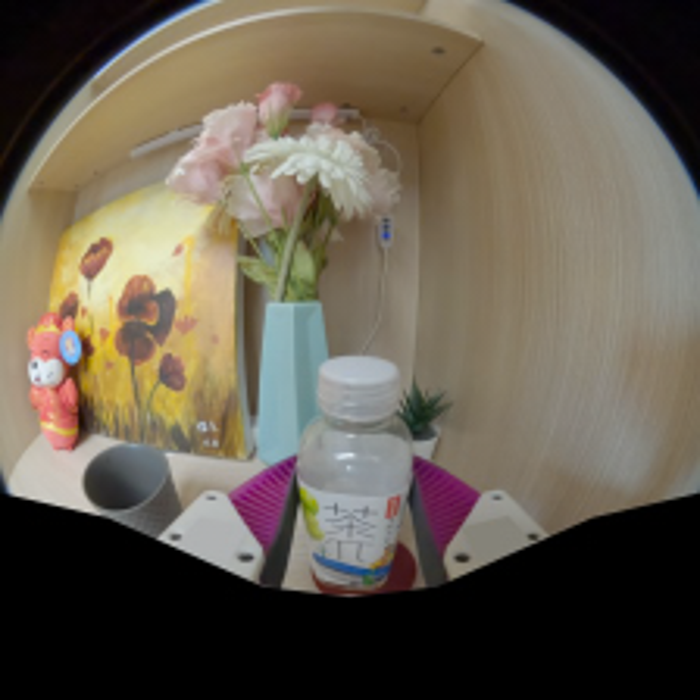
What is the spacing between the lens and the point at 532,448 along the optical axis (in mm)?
145

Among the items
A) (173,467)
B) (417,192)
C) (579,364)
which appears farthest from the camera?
(417,192)

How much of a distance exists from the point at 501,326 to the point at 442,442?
170mm

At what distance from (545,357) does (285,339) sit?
20.3cm

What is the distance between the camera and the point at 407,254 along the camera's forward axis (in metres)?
0.38

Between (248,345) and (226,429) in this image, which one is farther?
(248,345)

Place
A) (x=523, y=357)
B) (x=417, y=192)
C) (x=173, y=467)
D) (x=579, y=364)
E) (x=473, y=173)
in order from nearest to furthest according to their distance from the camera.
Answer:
(x=579, y=364)
(x=523, y=357)
(x=473, y=173)
(x=173, y=467)
(x=417, y=192)

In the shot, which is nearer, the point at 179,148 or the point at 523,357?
the point at 523,357

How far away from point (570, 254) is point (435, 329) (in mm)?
224

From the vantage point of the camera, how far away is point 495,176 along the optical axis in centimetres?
16.9

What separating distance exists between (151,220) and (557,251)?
45.9 cm

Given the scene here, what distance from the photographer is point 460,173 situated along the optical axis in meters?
0.23

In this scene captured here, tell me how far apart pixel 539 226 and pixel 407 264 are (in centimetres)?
25.3

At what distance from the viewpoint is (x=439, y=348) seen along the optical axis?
0.32 m

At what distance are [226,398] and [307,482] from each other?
0.23m

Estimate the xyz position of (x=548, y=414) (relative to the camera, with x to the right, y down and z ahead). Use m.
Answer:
(0.123, 0.040, 0.133)

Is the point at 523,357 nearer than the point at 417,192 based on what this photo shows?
Yes

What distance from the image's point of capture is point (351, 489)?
0.346 ft

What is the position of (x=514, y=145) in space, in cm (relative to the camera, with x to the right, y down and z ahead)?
(12.4, -15.5, 13.1)

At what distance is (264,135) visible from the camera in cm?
17.4

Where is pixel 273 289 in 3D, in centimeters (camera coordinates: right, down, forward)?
(-7.2, -5.6, 24.3)

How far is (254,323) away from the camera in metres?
0.36

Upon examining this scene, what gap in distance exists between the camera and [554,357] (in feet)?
0.43
